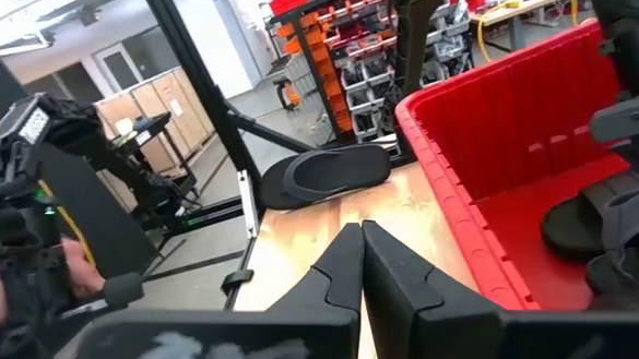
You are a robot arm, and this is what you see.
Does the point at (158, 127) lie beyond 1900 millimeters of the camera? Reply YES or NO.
YES.
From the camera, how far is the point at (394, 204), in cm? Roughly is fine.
65 centimeters.
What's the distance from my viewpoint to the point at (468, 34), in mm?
2135 millimeters.
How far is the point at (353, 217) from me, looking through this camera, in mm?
667 millimeters.
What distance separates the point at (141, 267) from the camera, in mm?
2619 millimeters.
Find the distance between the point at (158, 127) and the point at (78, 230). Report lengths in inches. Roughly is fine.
50 inches.
